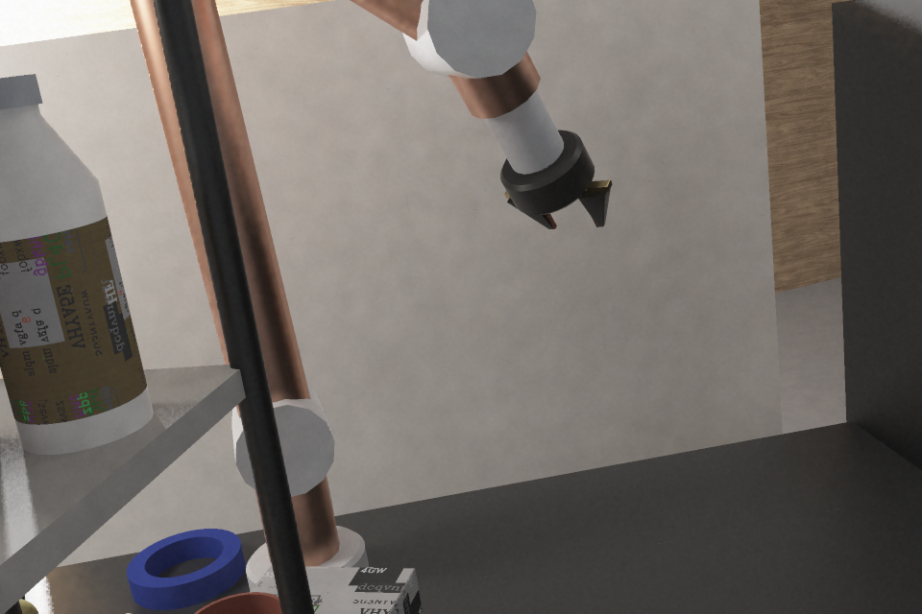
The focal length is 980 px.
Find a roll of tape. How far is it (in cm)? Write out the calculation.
Location: (189, 584)
Endpoints: (129, 583), (243, 555)
Apparent size = √((243 - 129)² + (583 - 555)²) = 117 px
Real size ≈ 10.7 cm
Depth = focal length · real size / apparent size = 980 · 10.7 / 117 = 89.6 cm
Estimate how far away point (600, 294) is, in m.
1.270
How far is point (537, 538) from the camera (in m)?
0.945
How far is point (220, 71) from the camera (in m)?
0.775
